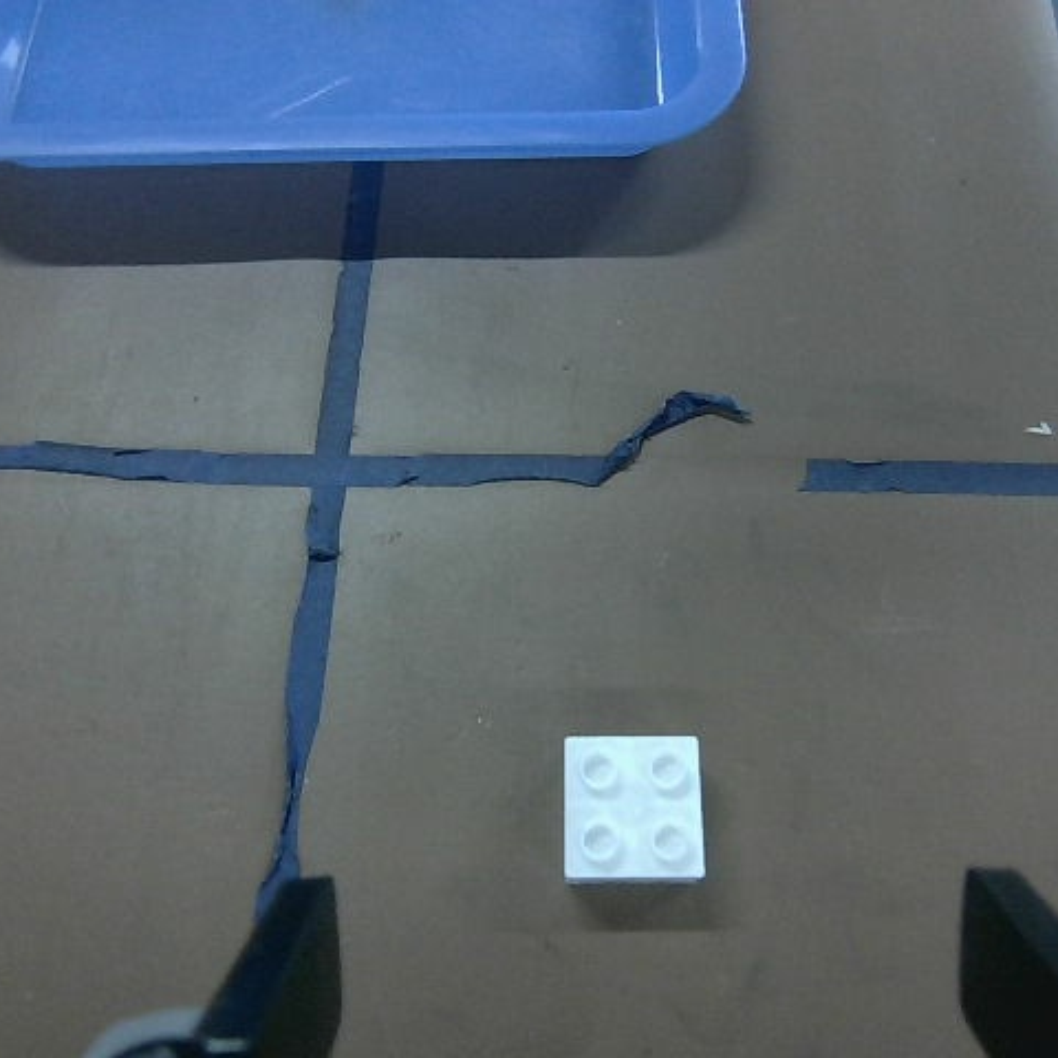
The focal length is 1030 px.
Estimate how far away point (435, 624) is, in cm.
27.3
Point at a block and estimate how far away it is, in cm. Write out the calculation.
Pixel: (631, 787)
Endpoints: (634, 737), (634, 880)
Apparent span = 880 - 737 = 143 px
Physical span ≈ 3.2 cm
Depth = focal length × physical span / apparent span = 1030 × 3.2 / 143 = 23.0 cm
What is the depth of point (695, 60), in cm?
31.3
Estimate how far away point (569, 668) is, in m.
0.268
